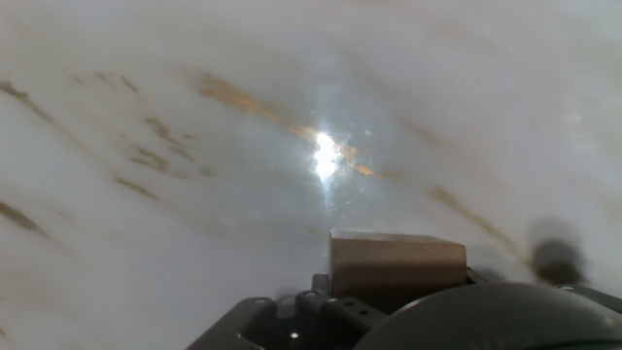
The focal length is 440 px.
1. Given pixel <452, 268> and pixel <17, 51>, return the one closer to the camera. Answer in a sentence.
The nearer to the camera, of pixel <452, 268> and pixel <17, 51>, is pixel <452, 268>.
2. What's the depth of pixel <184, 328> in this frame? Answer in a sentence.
The depth at pixel <184, 328> is 253 mm.
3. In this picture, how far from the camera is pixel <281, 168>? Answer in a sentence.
The estimated depth of pixel <281, 168> from the camera is 258 mm.
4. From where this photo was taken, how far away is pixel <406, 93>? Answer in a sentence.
Relative to the camera, pixel <406, 93> sits at a depth of 259 mm.
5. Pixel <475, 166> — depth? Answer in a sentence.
Looking through the camera, pixel <475, 166> is about 254 mm away.
